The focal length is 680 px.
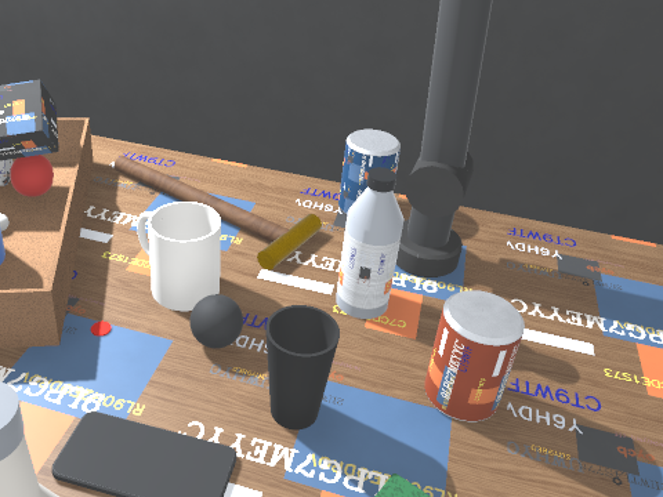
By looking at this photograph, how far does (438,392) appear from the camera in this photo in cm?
68.3

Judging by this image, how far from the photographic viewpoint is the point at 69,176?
97.0cm

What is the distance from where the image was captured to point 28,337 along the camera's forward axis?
0.689m

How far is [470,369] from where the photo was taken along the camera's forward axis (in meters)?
0.645

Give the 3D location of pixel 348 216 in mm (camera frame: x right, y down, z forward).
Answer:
(18, -36, 739)

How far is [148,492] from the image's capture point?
1.881 feet

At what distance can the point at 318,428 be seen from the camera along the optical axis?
0.659 meters

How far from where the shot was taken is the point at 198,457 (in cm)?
60.7

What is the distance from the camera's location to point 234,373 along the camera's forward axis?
702mm

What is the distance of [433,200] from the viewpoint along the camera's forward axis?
0.809m
